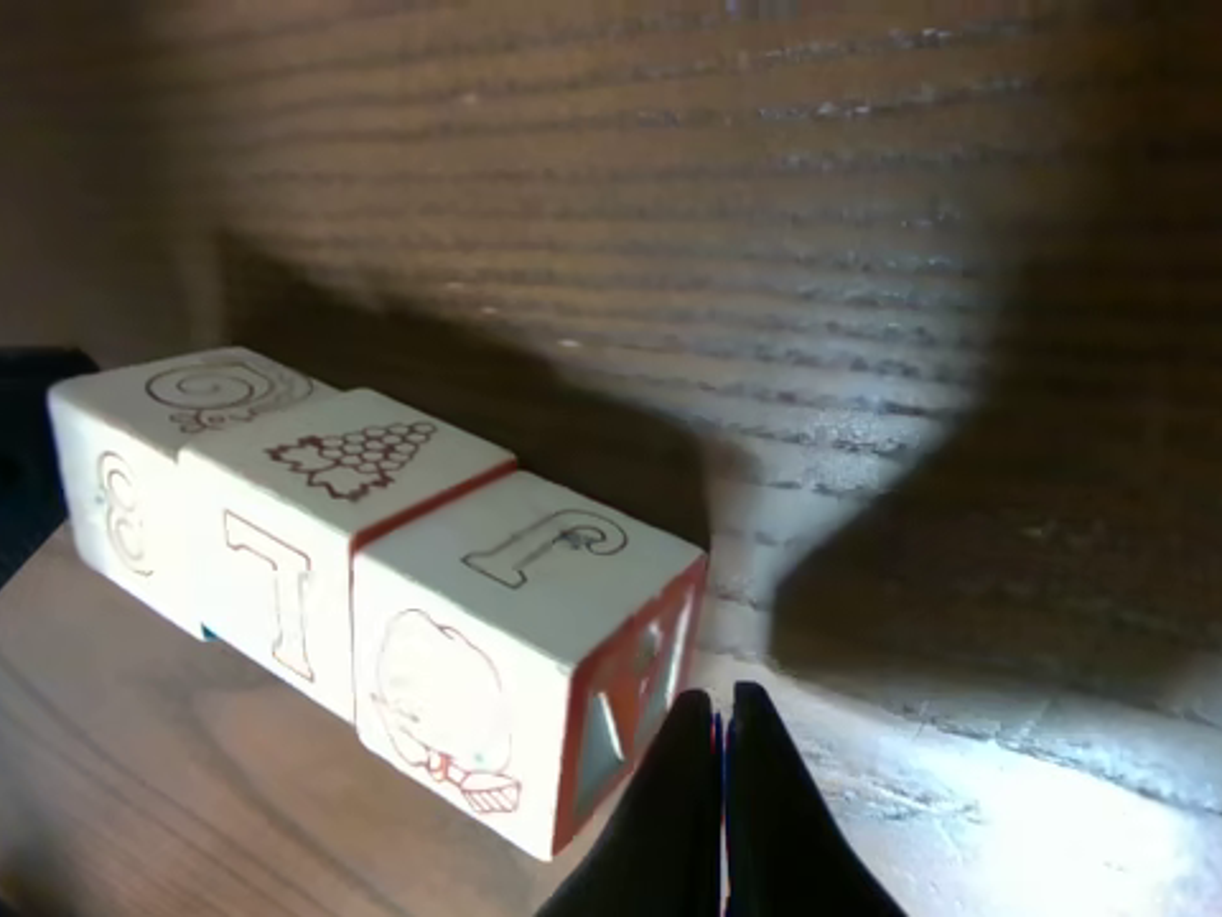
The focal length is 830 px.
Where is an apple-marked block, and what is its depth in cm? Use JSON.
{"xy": [131, 411], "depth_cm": 11.0}
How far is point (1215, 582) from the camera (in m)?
0.08
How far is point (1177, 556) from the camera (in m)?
0.08
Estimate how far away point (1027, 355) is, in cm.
7.9
